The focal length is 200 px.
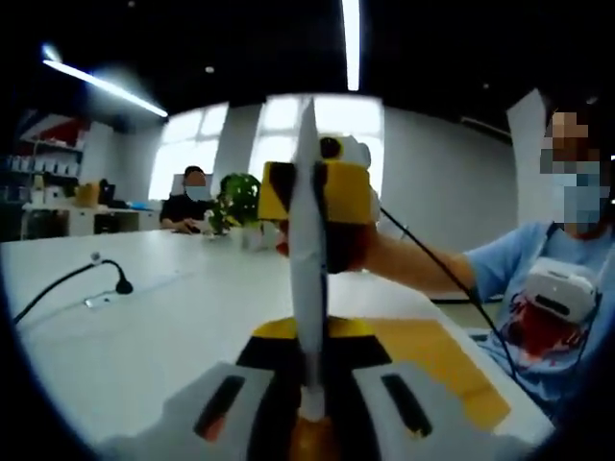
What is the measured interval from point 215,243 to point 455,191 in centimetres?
267.3

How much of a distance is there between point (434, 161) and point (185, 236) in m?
2.727

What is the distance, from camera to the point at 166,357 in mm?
134

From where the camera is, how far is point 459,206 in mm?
2084

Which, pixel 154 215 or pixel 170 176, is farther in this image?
pixel 170 176

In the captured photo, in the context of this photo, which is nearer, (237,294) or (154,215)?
(237,294)

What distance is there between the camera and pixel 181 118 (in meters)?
3.063

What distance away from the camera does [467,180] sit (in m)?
2.045

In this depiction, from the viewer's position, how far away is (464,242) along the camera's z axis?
206.6cm

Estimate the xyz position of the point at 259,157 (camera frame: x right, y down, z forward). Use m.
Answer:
(-0.772, -1.034, 2.710)

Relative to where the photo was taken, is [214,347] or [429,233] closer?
[214,347]

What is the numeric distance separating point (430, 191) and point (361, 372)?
263.7cm

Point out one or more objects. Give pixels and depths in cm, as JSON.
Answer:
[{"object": "toothpaste tube", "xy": [307, 259], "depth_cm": 8.2}, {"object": "table", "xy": [163, 317], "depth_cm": 20.2}]

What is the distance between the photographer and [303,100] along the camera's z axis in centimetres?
256.5

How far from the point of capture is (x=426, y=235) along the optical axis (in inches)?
87.09

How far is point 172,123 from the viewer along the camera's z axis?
10.205ft

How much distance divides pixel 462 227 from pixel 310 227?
9.105ft

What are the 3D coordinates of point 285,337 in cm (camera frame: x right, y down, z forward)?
(-1.3, 5.3, 8.7)
